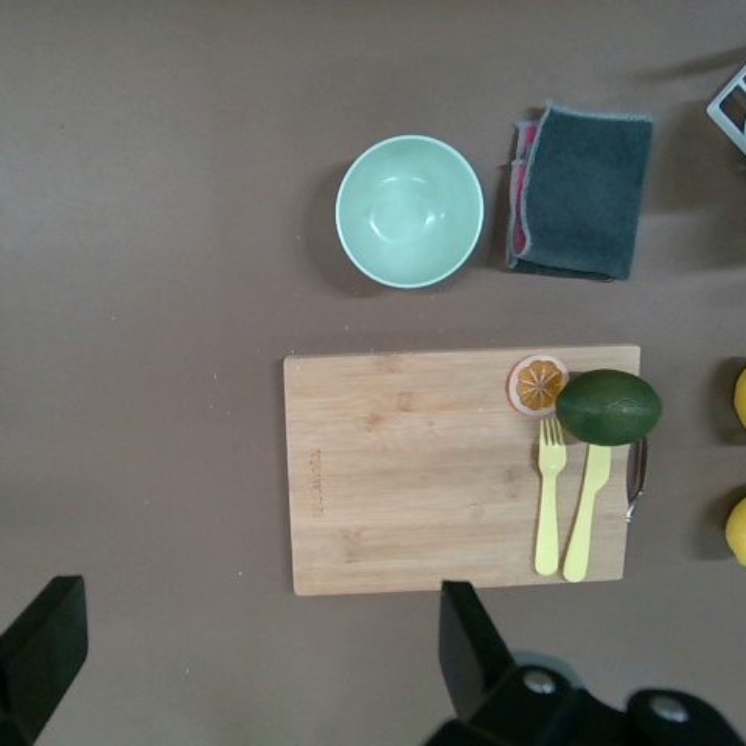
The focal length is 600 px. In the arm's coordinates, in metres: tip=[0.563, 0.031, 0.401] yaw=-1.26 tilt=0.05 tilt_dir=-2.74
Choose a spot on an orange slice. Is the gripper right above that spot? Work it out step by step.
Orange slice: pixel (538, 379)
Spot straight below the gripper: (289, 368)
Offset right in the image ≈ 0.227 m
Offset up in the image ≈ -0.014 m
Image right, in the arm's axes = (cos(yaw), sin(yaw)) = (cos(-1.26), sin(-1.26)) = (0.306, -0.952)
Image up, in the arm's axes = (-sin(yaw), cos(yaw)) = (0.952, 0.306)
Move = offset right × image right + offset up × image up = 0.227 × (0.306, -0.952) + (-0.014) × (0.952, 0.306) = (0.056, -0.220) m
New position = tip + move = (0.563, 0.031) + (0.056, -0.220) = (0.619, -0.189) m
Length of the move = √(0.056² + (-0.220)²) = 0.227 m
Lined up (within 0.02 m)? 0.227 ≥ 0.02, so no
